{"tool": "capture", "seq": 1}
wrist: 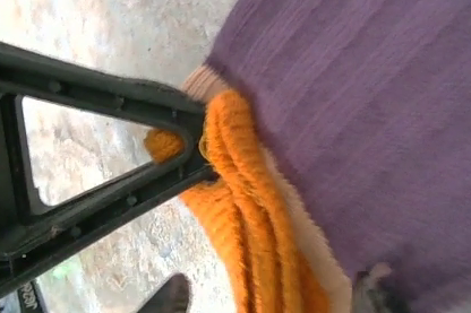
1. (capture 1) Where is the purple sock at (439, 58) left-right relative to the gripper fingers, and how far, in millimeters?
right 35 mm
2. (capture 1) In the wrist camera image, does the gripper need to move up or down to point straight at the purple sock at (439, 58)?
up
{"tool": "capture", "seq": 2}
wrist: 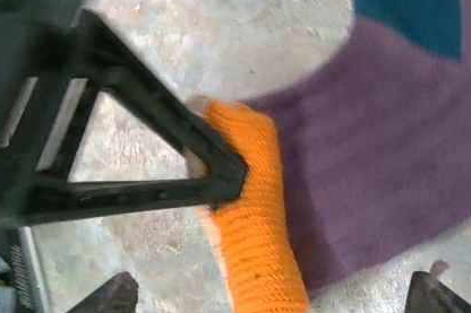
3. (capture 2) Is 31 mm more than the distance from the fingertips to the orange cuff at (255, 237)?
nope
